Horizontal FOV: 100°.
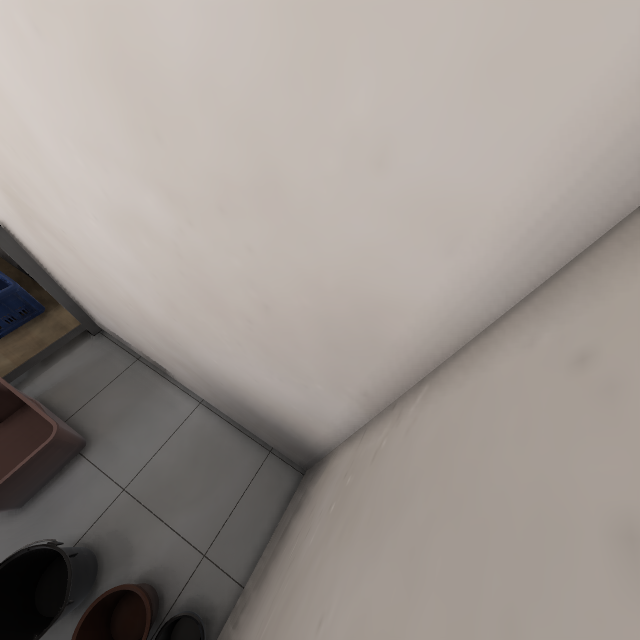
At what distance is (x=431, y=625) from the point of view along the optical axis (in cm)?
8.9

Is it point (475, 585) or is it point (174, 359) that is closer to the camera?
point (475, 585)

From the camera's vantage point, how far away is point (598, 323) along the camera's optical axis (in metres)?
0.092

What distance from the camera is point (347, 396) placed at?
364mm

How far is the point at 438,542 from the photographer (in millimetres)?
108

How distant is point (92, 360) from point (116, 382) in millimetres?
156

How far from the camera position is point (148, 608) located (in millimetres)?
669

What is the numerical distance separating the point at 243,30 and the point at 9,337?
1472mm

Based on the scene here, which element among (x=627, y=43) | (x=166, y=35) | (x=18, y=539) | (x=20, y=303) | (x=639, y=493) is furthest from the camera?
(x=20, y=303)

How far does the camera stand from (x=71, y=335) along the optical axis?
1084 mm

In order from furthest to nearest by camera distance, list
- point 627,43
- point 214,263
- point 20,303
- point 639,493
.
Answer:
point 20,303 > point 214,263 > point 627,43 > point 639,493

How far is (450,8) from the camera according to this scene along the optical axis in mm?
95

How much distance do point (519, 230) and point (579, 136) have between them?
0.039 m

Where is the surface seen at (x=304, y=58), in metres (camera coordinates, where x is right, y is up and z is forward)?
(-0.007, 0.124, 0.126)

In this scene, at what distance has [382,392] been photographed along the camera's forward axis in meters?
0.308

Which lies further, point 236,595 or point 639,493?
point 236,595

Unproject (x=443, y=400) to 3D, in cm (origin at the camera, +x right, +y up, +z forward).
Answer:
(8.3, -5.4, 17.9)

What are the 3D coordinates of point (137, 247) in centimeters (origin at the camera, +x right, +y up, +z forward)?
(-26.0, 10.3, 37.8)

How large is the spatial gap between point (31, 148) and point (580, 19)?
52.4 cm

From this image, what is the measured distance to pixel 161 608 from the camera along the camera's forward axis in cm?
76.4

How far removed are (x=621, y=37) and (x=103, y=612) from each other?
4.132ft

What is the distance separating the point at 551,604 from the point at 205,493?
1.117m

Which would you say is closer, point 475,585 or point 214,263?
point 475,585
